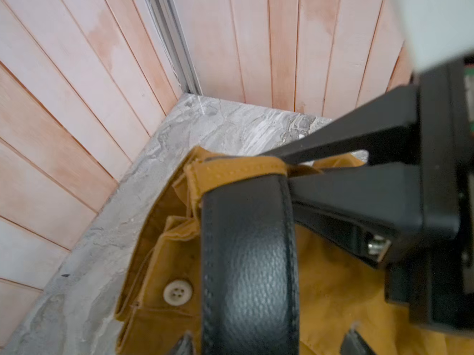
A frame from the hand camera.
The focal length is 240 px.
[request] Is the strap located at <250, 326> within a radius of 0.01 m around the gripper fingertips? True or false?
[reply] false
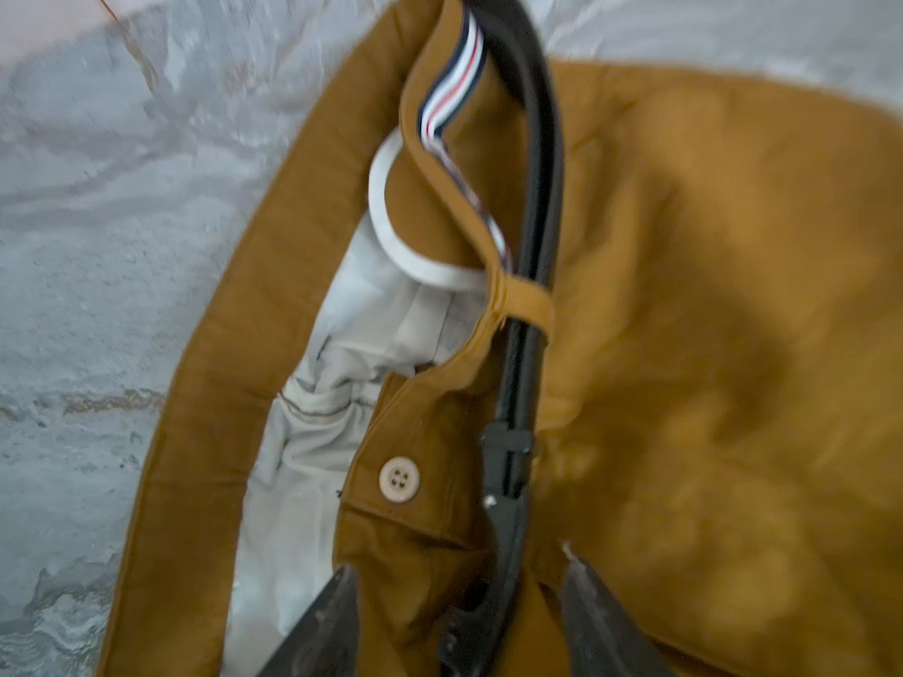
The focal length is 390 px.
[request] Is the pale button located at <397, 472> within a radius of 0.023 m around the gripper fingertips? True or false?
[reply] false
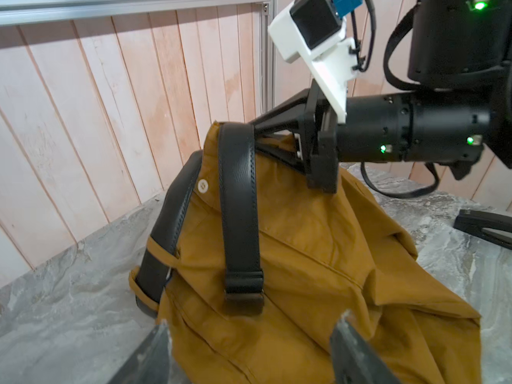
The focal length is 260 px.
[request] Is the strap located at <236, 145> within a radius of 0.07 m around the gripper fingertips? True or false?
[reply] false
